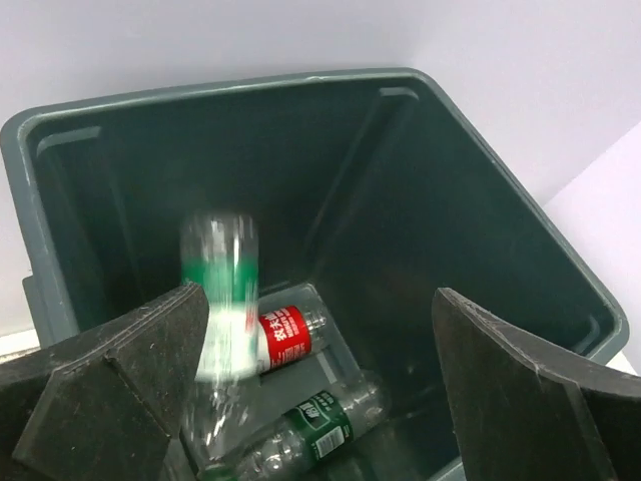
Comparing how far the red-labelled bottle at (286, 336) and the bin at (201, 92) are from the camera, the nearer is the bin.
